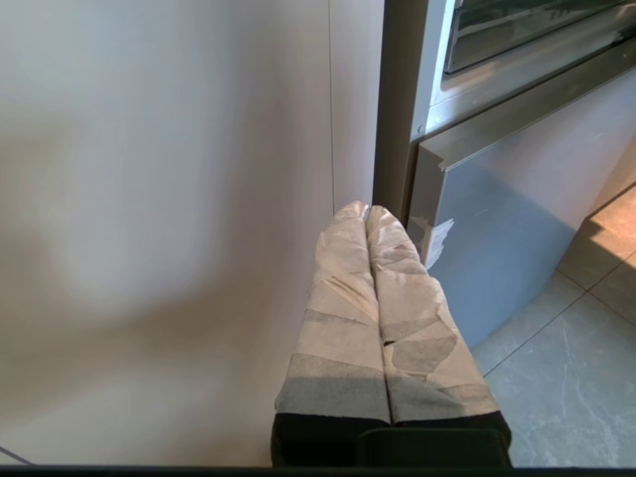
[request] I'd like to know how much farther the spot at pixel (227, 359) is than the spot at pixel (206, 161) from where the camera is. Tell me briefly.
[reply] 23.5cm behind.
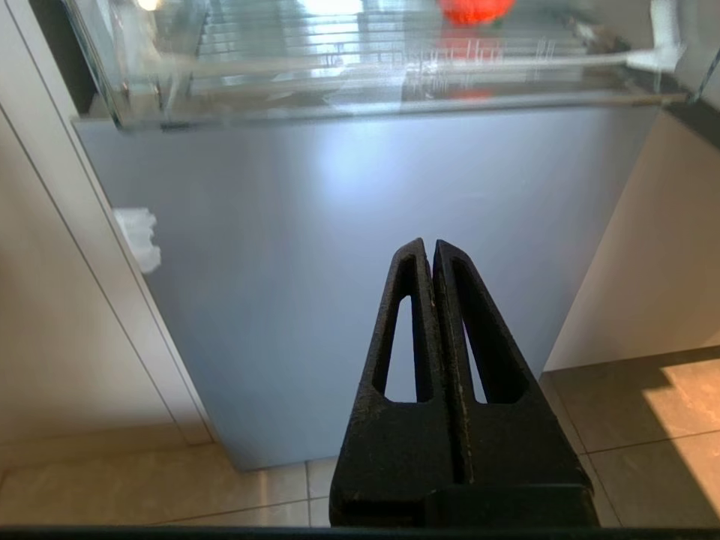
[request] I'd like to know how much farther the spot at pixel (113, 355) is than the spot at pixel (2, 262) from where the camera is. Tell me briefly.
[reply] 15.9cm behind.
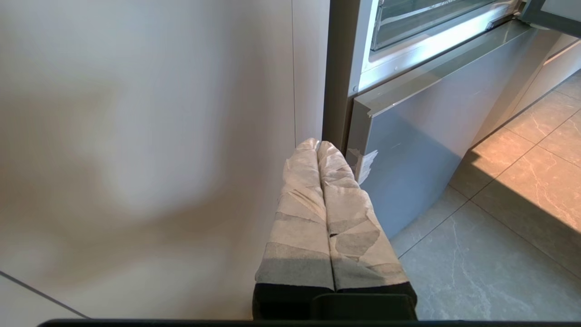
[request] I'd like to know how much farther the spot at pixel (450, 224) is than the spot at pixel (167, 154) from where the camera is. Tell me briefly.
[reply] 84.4cm behind.
